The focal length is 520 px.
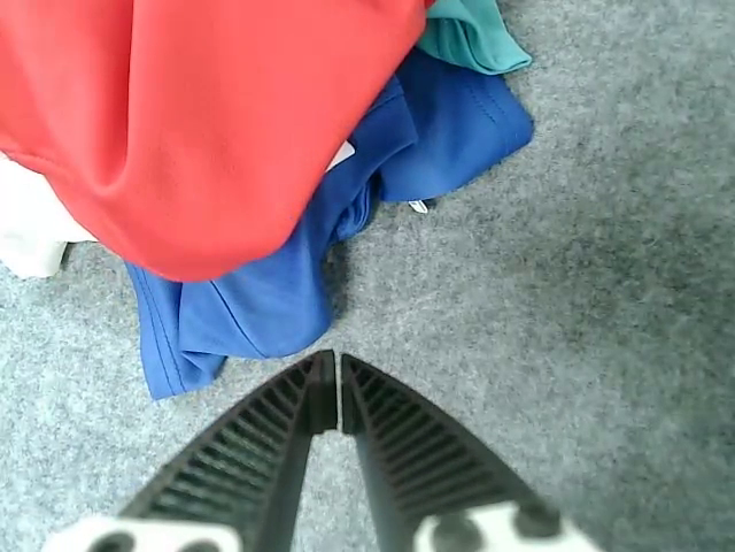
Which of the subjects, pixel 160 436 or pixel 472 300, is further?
pixel 160 436

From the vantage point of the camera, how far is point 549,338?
23.1 cm

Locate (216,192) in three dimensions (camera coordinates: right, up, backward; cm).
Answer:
(-3.9, 2.2, -13.7)

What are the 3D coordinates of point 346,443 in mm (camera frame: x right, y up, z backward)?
(-9, -79, -246)

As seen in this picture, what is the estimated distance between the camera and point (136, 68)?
4.97 inches

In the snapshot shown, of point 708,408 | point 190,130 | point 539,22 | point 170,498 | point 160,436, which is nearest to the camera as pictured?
point 170,498

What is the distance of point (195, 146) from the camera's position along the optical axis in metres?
0.132

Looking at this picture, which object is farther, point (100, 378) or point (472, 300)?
point (100, 378)

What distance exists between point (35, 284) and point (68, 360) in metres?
0.047

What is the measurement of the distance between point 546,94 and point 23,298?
0.960ft

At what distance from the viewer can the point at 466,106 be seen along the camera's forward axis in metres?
0.228

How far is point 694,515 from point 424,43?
0.230 metres

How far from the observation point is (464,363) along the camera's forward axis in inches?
9.36

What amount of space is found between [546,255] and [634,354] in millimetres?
56

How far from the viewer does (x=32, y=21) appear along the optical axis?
129 millimetres

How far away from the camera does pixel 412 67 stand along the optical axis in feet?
0.756

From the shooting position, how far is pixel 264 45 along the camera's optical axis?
0.131 m

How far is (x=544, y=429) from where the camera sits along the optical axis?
0.229 m

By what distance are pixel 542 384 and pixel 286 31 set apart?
0.583ft

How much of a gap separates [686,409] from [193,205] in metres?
0.211

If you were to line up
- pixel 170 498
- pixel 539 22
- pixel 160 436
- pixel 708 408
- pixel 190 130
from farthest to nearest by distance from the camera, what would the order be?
pixel 160 436 → pixel 539 22 → pixel 708 408 → pixel 190 130 → pixel 170 498

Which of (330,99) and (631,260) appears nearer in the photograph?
(330,99)

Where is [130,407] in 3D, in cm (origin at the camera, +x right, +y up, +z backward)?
(-12.3, -6.8, -27.1)
